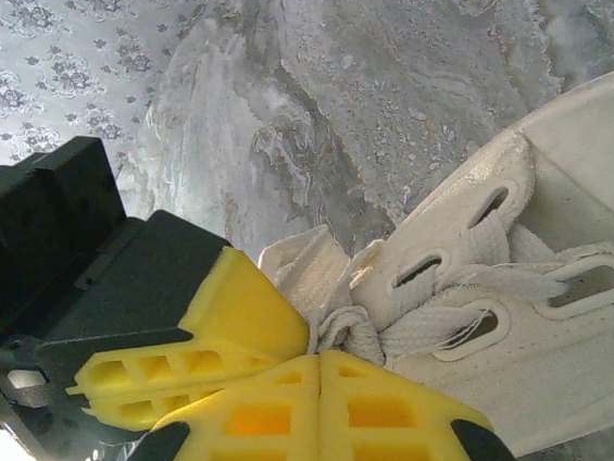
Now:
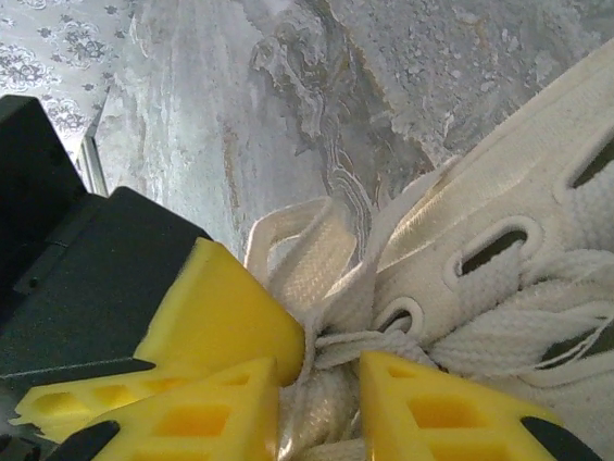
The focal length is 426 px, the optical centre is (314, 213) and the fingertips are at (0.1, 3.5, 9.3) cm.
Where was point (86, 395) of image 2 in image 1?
[133, 365]
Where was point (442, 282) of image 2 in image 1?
[383, 293]
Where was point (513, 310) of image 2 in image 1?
[428, 307]
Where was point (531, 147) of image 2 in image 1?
[449, 204]
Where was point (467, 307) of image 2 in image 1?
[398, 308]
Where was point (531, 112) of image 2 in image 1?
[452, 181]
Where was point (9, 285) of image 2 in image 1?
[68, 284]
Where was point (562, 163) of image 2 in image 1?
[466, 213]
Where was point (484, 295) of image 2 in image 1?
[409, 299]
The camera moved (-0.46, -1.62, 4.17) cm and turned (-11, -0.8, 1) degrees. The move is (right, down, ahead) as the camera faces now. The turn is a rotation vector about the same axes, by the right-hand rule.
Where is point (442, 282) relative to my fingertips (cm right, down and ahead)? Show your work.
Match in image 1: (383, 293)
Lens distortion: small
With the camera's turn undone = (383, 293) rotated by (11, 0.8, -1) degrees = (389, 209)
Parallax in y = 209 - 282 = -73 px
Pixels from centre = 209 - 213 = -4 px
Depth = (focal length * move down - pixels from centre * move ahead) / parallax = (426 * (-1.62) - (-4) * 4.17) / (-73) = (-690.12 - (-16.68)) / (-73) = -673.44 / (-73) = 9.2 cm
Right of the camera = (x - centre x) * depth / focal length = (442 - 314) * 9.2 / 426 = 2.8 cm
Down from the camera = (y - centre y) * depth / focal length = (282 - 213) * 9.2 / 426 = 1.5 cm
Offset = (right, down, depth) - fingertips = (2.8, 1.5, 9.2) - (0.1, 3.5, 9.3) = (2.7, -2.0, -0.1) cm
Between the fingers? no
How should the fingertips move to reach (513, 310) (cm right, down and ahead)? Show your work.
Match in image 1: (428, 307)
Lens distortion: small
With the camera's turn undone = (428, 307) rotated by (11, 0.8, -1) degrees = (433, 222)
Parallax in y = 222 - 310 = -88 px
Pixels from centre = 222 - 213 = 9 px
Depth = (focal length * move down - pixels from centre * move ahead) / parallax = (426 * (-1.62) - 9 * 4.17) / (-88) = (-690.12 - 37.53) / (-88) = -727.65 / (-88) = 8.3 cm
Right of the camera = (x - centre x) * depth / focal length = (513 - 314) * 8.3 / 426 = 3.9 cm
Down from the camera = (y - centre y) * depth / focal length = (310 - 213) * 8.3 / 426 = 1.9 cm
Offset = (right, down, depth) - fingertips = (3.9, 1.9, 8.3) - (0.1, 3.5, 9.3) = (3.8, -1.6, -1.0) cm
Between the fingers? no
